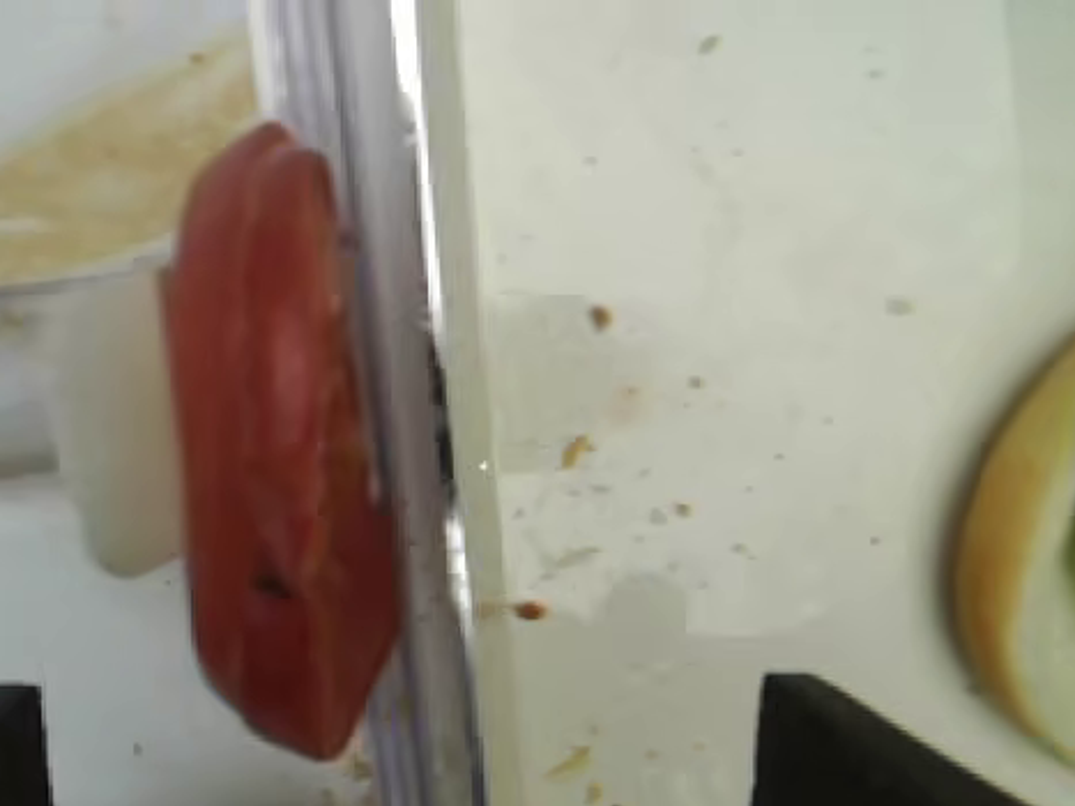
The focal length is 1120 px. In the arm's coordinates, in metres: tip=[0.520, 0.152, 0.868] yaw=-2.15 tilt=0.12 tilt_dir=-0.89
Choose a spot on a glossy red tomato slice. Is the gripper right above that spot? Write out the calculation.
Glossy red tomato slice: at (277, 542)
Spot straight below the gripper: (384, 595)
Offset right in the picture ≈ -0.015 m
Offset up in the picture ≈ 0.015 m
Picture right, in the arm's axes = (cos(yaw), sin(yaw)) = (cos(-2.15), sin(-2.15)) = (-0.547, -0.837)
Picture up, in the arm's axes = (-sin(yaw), cos(yaw)) = (0.837, -0.547)
Move = offset right * picture right + offset up * picture up = -0.015 * (-0.547, -0.837) + 0.015 * (0.837, -0.547) = (0.021, 0.004) m
New position = tip + move = (0.520, 0.152) + (0.021, 0.004) = (0.541, 0.156) m
Distance to move = sqrt(0.021^2 + 0.004^2) = 0.021 m
Lined up (within 0.02 m)? 0.021 >= 0.02, so no
